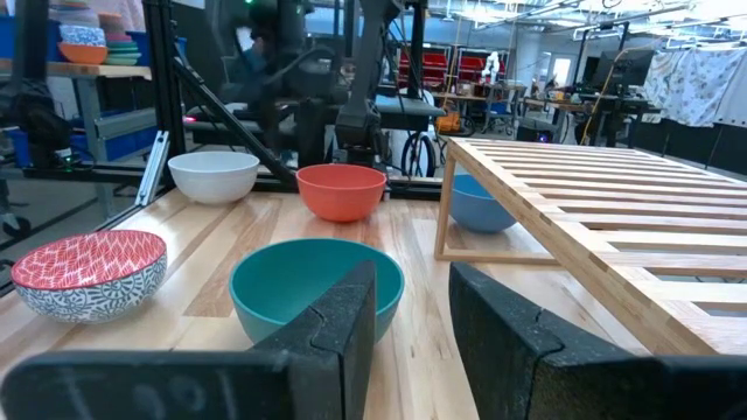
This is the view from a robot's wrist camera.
Question: Tool tip moves 0.1 m along its heading. Still short of the plain blue bowl near column 288, row 272 afterwards?
Answer: Yes.

Question: How should I move, left or right, to get my gripper in line with the plain blue bowl near column 288, row 272? Tell me briefly.
Answer: I'd say left.

